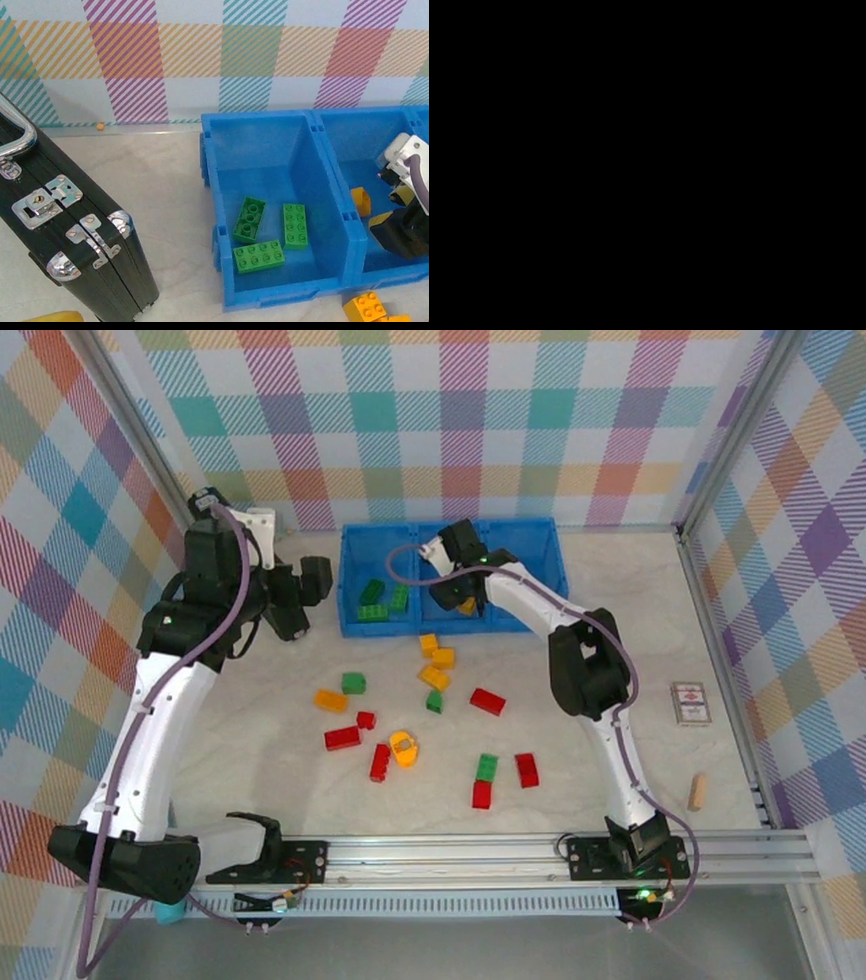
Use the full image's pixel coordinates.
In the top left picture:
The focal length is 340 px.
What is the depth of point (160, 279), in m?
0.44
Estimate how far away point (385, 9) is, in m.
0.49
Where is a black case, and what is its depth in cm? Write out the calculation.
Position in the image: (59, 226)
Edges: (19, 238), (84, 172)
Size in the image = √((84 - 19)² + (238 - 172)²) = 93 px
Real size ≈ 6.3 cm
Distance from the camera = focal length · real size / size in the image = 340 · 6.3 / 93 = 23.0 cm
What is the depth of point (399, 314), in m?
0.42
